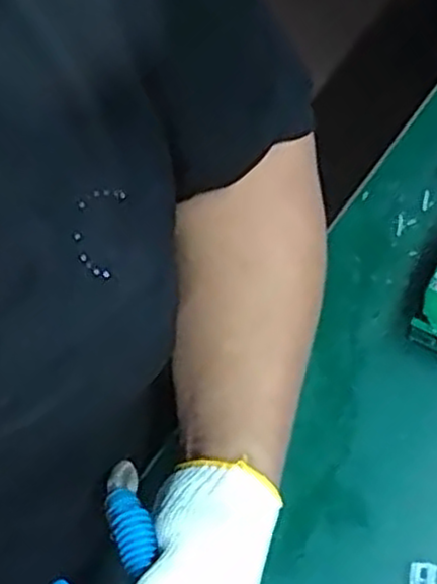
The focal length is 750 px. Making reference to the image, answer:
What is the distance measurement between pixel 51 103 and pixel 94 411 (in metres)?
0.134

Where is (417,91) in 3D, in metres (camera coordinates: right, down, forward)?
(0.297, -0.288, 1.160)

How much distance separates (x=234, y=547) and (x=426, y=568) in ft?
0.441

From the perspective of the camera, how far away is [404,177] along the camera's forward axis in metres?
0.495

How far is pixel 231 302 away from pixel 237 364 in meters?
0.034

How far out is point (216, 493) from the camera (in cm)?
35.1

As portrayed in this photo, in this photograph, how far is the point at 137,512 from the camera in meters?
0.343

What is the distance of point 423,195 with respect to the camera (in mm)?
490

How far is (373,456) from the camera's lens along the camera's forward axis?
17.27 inches

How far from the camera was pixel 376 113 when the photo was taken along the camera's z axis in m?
1.226

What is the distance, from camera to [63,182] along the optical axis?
26.9 centimetres

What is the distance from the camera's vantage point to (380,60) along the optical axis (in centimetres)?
119.0

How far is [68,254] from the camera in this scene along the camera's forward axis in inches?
11.14

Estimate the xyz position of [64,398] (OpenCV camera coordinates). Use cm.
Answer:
(-6.1, 4.4, 30.7)

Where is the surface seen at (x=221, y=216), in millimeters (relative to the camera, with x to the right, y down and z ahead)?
(3, -37, 412)
